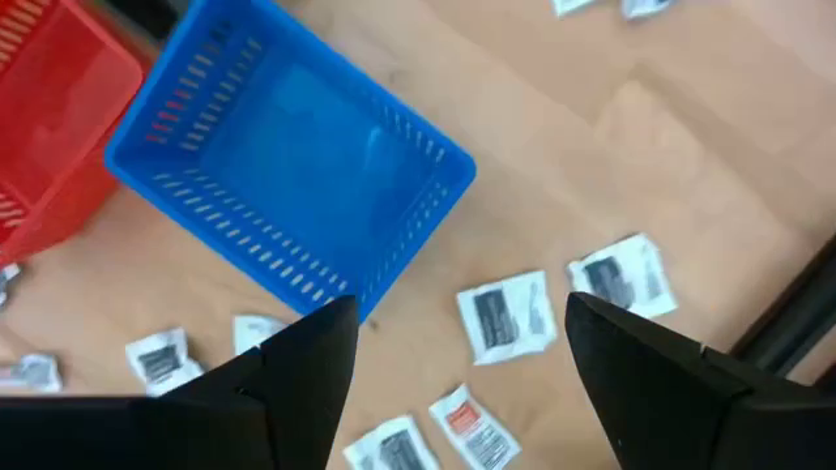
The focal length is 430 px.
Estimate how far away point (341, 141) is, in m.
0.253
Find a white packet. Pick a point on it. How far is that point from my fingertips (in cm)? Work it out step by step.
Where the fingertips would meet: at (461, 311), depth ~ 10.9 cm
White packet: at (483, 441), depth ~ 27.9 cm
Ahead = object depth - fingertip depth = 27.9 - 10.9 = 17.0 cm
Right of the fingertips ~ 3.2 cm
Down from the fingertips ~ 11.6 cm
Distance = sqrt(ahead**2 + right**2 + down**2) = sqrt(17.0**2 + 3.2**2 + 11.6**2) = 20.8 cm
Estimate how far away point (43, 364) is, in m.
0.287
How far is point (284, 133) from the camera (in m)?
0.255
